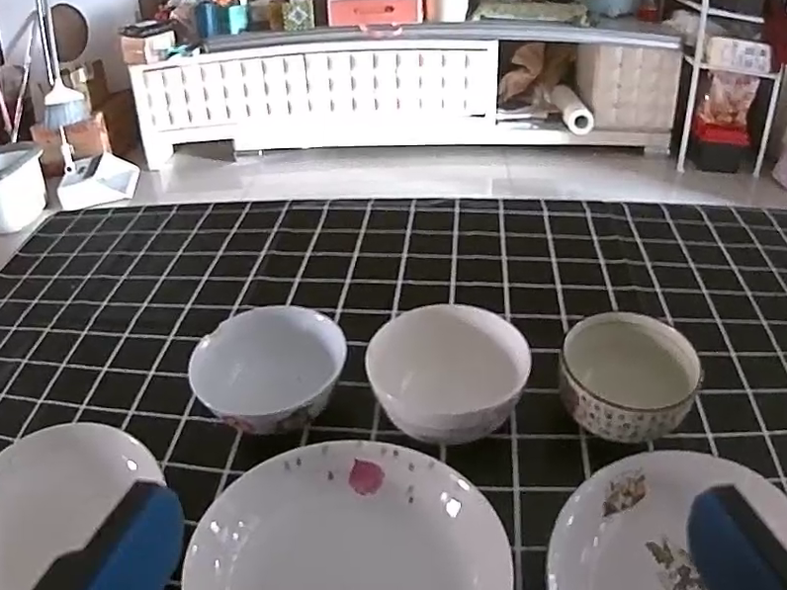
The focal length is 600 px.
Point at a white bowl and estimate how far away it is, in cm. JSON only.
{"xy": [450, 370], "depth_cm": 45.4}
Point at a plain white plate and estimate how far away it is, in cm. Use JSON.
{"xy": [42, 516], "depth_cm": 35.2}
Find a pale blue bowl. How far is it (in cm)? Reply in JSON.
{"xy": [266, 366], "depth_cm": 45.8}
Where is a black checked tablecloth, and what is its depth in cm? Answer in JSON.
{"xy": [779, 322], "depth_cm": 53.4}
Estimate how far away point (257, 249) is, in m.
0.641
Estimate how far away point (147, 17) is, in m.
1.870
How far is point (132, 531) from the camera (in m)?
0.089
